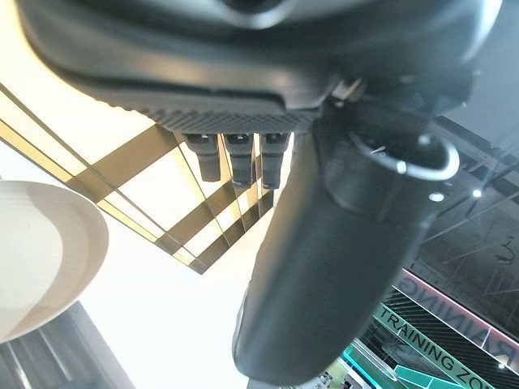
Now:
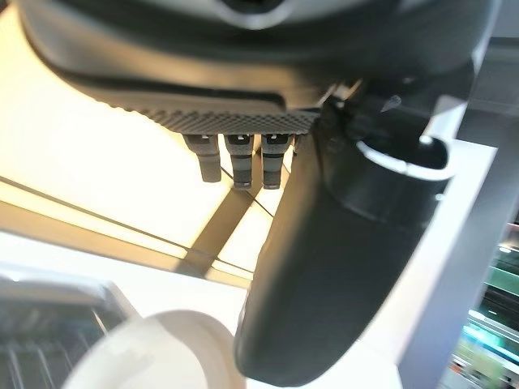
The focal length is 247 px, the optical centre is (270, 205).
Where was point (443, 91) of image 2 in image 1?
on the gripper
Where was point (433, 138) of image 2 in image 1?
on the gripper
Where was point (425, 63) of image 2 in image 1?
on the gripper
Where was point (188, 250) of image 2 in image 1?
[88, 170]
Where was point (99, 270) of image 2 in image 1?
out of view
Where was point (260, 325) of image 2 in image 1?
on the gripper
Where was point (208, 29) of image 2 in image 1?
on the gripper
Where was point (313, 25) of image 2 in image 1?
on the gripper
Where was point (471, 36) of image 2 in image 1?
on the gripper
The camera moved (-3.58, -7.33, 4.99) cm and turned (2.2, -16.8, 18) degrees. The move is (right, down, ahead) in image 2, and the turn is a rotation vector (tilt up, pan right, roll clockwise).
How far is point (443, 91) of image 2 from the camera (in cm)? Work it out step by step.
In image 1: it moves with the camera, so can't triangulate
Depth by eye ~ 5.0 cm
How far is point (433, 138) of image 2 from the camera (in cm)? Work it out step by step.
In image 1: it moves with the camera, so can't triangulate
Depth by eye ~ 5.3 cm
